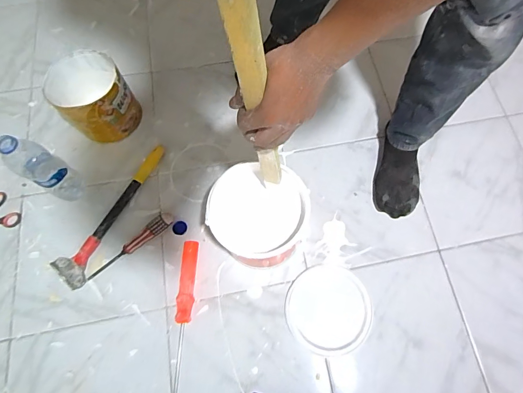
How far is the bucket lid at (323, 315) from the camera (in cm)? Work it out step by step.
Opposite edges: (328, 265), (328, 356)
Real span across the view ≈ 19.0 cm
Span in the image = 356 − 265 = 91 px
Focal length ≈ 360 px
Distance from the camera = focal length × real span / span in the image = 360 × 19.0 / 91 = 75.2 cm
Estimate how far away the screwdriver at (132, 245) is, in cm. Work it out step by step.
Opposite edges: (86, 280), (171, 216)
Real span across the view ≈ 22.7 cm
Span in the image = √((171 − 86)² + (280 − 216)²) = 106 px
Distance from the camera = focal length × real span / span in the image = 360 × 22.7 / 106 = 77.1 cm
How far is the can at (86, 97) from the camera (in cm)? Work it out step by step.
Opposite edges: (64, 56), (121, 140)
Real span across the view ≈ 23.3 cm
Span in the image = √((121 − 64)² + (140 − 56)²) = 102 px
Distance from the camera = focal length × real span / span in the image = 360 × 23.3 / 102 = 82.2 cm
